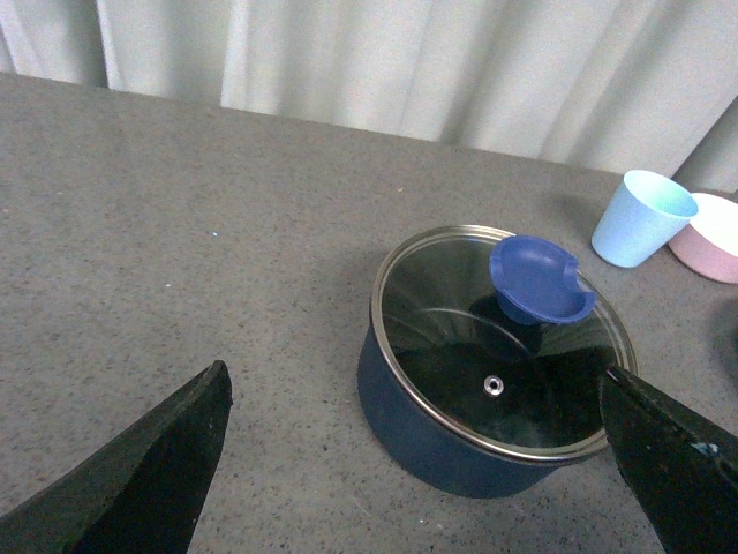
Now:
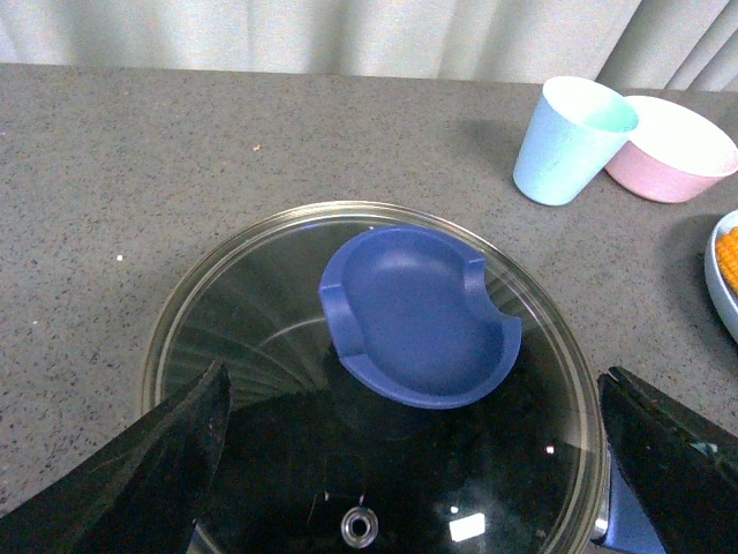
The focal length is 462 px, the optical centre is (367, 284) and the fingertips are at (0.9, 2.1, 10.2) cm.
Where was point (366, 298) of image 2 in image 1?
[510, 268]
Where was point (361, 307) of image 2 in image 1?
[508, 272]
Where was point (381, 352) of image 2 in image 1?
[517, 291]
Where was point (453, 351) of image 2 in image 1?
[556, 300]
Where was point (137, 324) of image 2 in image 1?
[321, 289]
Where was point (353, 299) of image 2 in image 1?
[504, 267]
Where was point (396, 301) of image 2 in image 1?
[526, 273]
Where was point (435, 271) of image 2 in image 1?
[548, 263]
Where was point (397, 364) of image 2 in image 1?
[526, 297]
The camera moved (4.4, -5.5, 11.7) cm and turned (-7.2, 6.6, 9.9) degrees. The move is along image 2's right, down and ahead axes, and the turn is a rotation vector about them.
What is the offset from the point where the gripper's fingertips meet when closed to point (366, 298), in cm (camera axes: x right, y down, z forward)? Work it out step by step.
Match in image 1: (510, 268)
Lens distortion: small
With the camera's turn undone = (510, 268) rotated by (7.2, -6.6, -9.9) degrees = (446, 191)
Disparity in y = 191 - 298 = -107 px
Pixels from centre = 191 - 284 = -93 px
Depth = (focal length * move down - pixels from centre * move ahead) / disparity = (462 * (-5.5) - (-93) * 11.7) / (-107) = (-2541 - (-1088.1)) / (-107) = -1452.9 / (-107) = 13.6 cm
Right of the camera = (x - centre x) * depth / focal length = (366 - 367) * 13.6 / 462 = 0.0 cm
Down from the camera = (y - centre y) * depth / focal length = (298 - 284) * 13.6 / 462 = 0.4 cm
Offset = (right, down, depth) - fingertips = (0.0, 0.4, 13.6) - (0.9, 2.1, 10.2) = (-0.9, -1.7, 3.4) cm
Is that point where the fingertips would close? no
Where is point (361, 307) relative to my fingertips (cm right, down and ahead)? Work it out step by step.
Match in image 1: (508, 272)
Lens distortion: small
With the camera's turn undone = (508, 272) rotated by (7.2, -6.6, -9.9) degrees = (444, 195)
Disparity in y = 195 - 307 = -112 px
Pixels from centre = 195 - 284 = -89 px
Depth = (focal length * move down - pixels from centre * move ahead) / disparity = (462 * (-5.5) - (-89) * 11.7) / (-112) = (-2541 - (-1041.3)) / (-112) = -1499.7 / (-112) = 13.4 cm
Right of the camera = (x - centre x) * depth / focal length = (361 - 367) * 13.4 / 462 = -0.2 cm
Down from the camera = (y - centre y) * depth / focal length = (307 - 284) * 13.4 / 462 = 0.7 cm
Offset = (right, down, depth) - fingertips = (-0.2, 0.7, 13.4) - (0.9, 2.1, 10.2) = (-1.1, -1.4, 3.2) cm
Is that point where the fingertips would close? no
